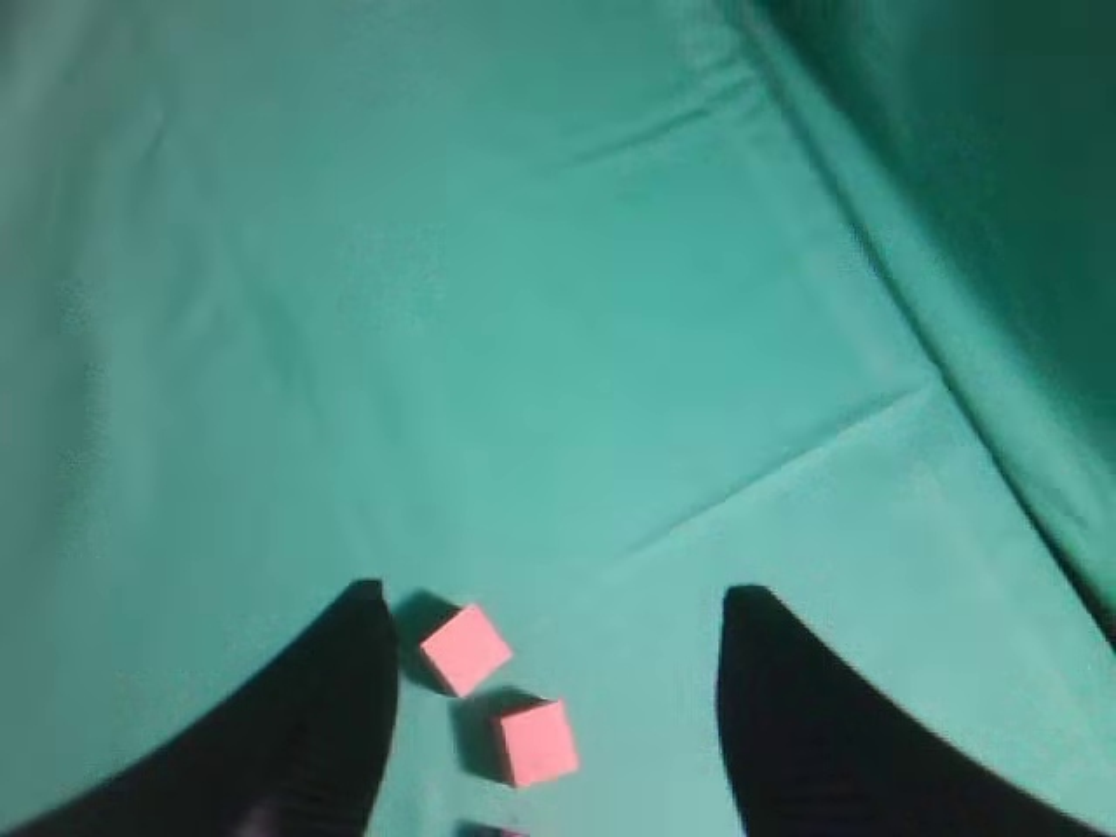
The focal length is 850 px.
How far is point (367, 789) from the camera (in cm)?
10.3
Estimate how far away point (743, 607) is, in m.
0.107
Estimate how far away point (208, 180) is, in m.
0.485
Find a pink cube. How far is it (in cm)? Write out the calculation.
Location: (466, 649)
Opposite edges: (438, 674), (493, 628)
Apparent size = sqrt((493 - 438)^2 + (674 - 628)^2) = 72 px
Physical size: about 3.2 cm
Depth = focal length * physical size / apparent size = 850 * 3.2 / 72 = 37.8 cm
